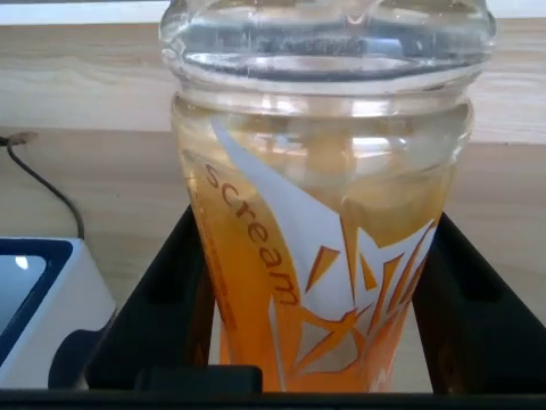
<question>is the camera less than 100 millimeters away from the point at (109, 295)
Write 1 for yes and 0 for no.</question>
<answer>0</answer>
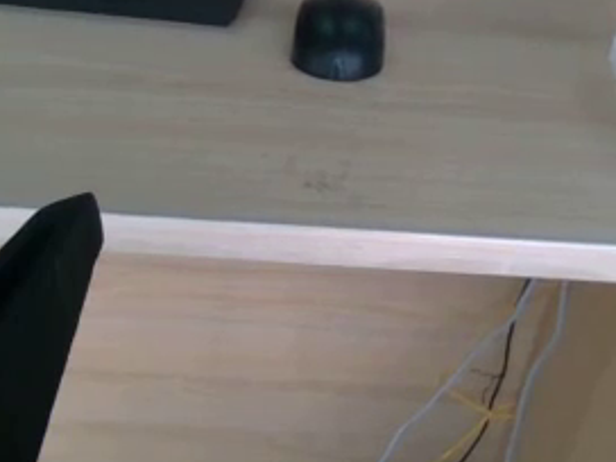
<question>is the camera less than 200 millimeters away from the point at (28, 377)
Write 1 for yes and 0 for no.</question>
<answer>1</answer>
